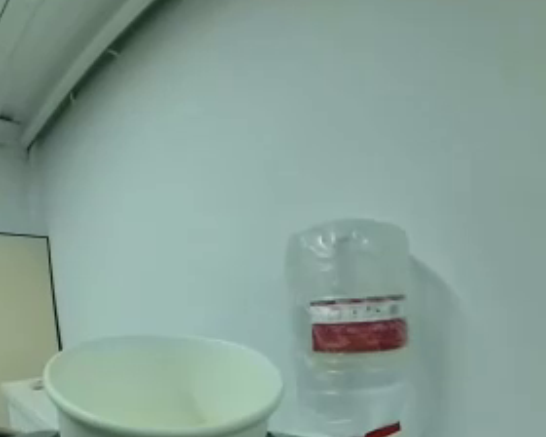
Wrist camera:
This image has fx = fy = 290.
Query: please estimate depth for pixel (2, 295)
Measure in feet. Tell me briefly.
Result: That's 4.1 feet.
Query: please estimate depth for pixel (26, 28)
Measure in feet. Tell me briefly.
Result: That's 4.3 feet.
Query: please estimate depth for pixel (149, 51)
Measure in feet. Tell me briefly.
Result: That's 4.7 feet.
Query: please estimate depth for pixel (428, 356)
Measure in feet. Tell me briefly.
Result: That's 2.3 feet.
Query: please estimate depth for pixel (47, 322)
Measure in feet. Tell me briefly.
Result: That's 4.7 feet.
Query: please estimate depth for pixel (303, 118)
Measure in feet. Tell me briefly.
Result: That's 3.2 feet.
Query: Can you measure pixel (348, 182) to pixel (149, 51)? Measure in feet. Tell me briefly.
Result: I'd say 4.2 feet.
